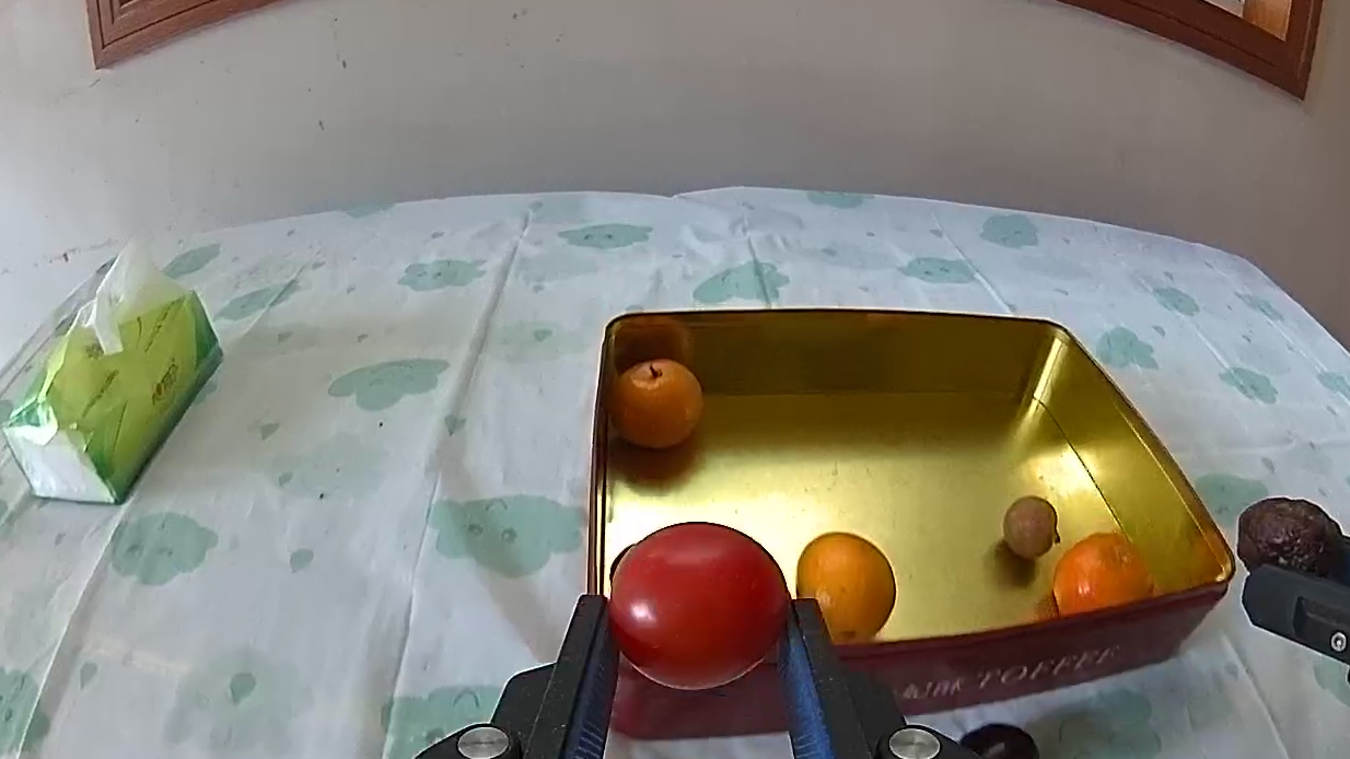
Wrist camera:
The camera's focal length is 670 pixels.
Q1. If a marble started at the green tissue pack and rolled straight toward the right edge of the photo, would it cross the photo's centre line?
A1. yes

Q2. Scanning the picture right to left like Arabic text, which would you reach first, the green tissue pack or the red tomato at (700,600)?
A2. the red tomato

Q3. Turn this picture upside down. Is the red tomato at (700,600) then on the right or left of the dark wrinkled fruit at (1266,541)?
A3. right

Q4. Would you be wrong to say the dark wrinkled fruit at (1266,541) is in neither the centre nor the left of the picture?
A4. no

Q5. Which would a lidar pulse from the camera bounce back from later: the green tissue pack or the dark wrinkled fruit at (1266,541)?
A5. the green tissue pack

Q6. If pixel size alone were used to judge real size, would that method underestimate or overestimate the dark wrinkled fruit at (1266,541) relative to the green tissue pack?
A6. overestimate

